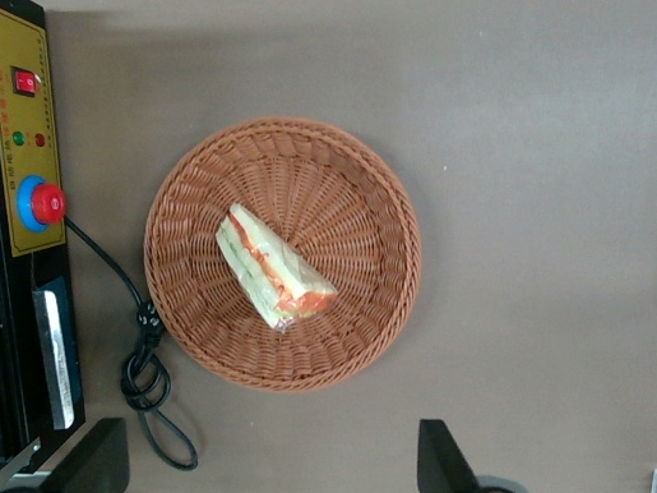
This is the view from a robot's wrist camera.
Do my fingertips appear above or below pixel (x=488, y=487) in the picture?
above
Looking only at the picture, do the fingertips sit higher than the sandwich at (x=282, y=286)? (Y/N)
N
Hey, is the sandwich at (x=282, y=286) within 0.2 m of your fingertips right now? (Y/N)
N
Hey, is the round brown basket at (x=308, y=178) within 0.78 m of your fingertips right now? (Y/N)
Y
